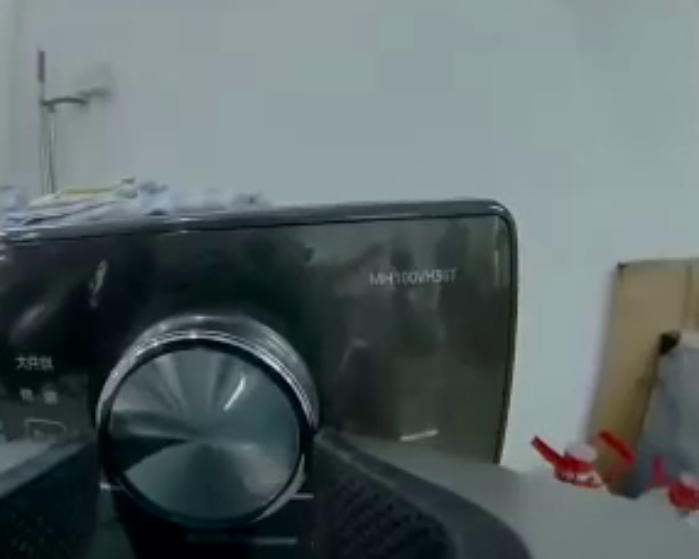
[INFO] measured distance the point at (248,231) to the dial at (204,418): 2.2in
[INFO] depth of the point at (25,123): 25.5in
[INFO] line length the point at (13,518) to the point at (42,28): 45.3in
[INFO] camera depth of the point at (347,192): 33.1in
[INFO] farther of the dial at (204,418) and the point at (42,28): The point at (42,28)
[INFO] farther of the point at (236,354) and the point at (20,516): The point at (236,354)
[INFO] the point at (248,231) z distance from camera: 4.2in
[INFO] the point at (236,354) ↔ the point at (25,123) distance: 40.8in
